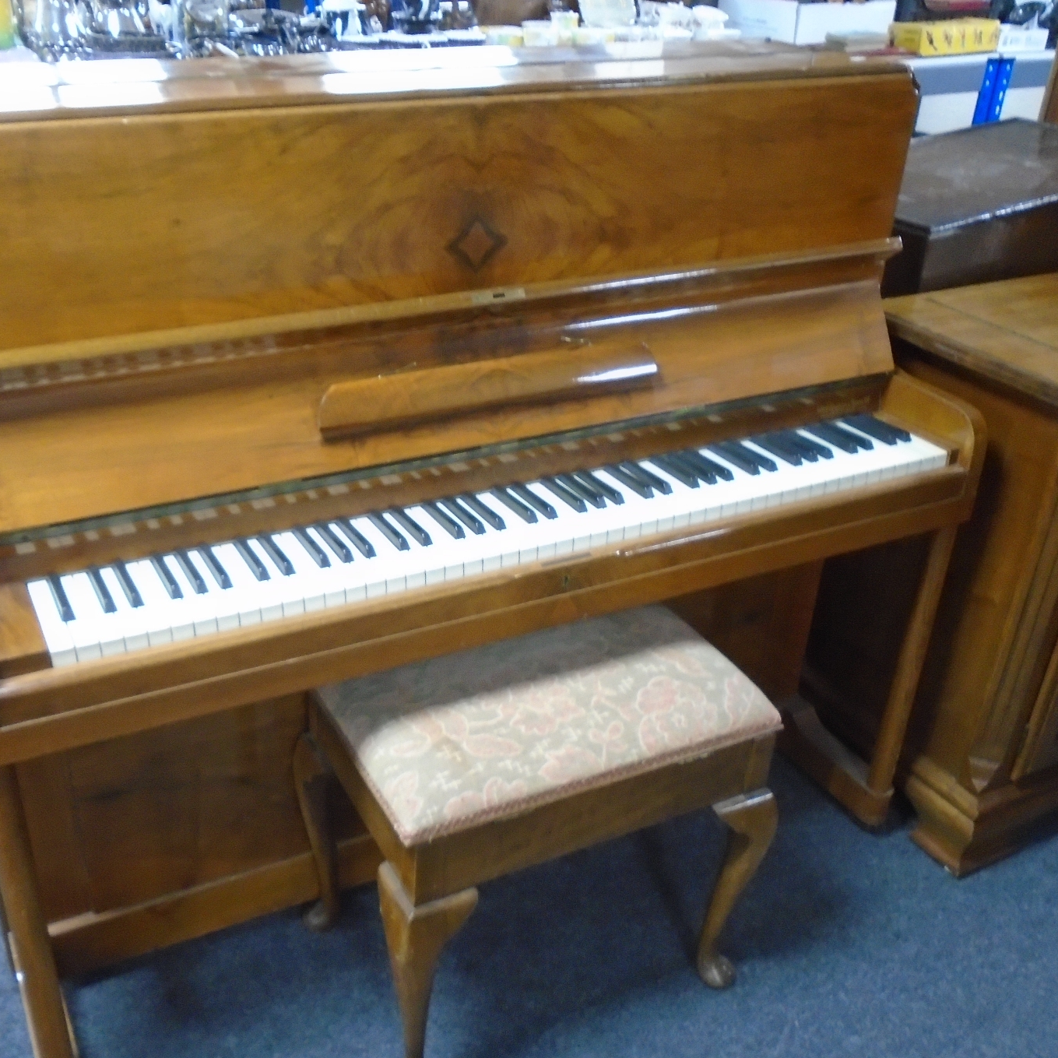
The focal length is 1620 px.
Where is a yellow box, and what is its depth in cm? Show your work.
Position in the image: (946, 36)
Edges: (890, 36), (997, 36)
Span in pixels = 997 − 890 = 107 px
Physical span ≈ 22.3 cm
Depth = focal length × physical span ÷ span in pixels = 1620 × 22.3 ÷ 107 = 337.6 cm
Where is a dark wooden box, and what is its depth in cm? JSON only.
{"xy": [1038, 204], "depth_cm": 230.8}
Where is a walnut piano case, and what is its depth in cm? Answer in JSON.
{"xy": [343, 395], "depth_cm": 180.7}
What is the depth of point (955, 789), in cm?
230.4
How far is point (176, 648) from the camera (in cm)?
165.6
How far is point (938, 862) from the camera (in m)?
2.346
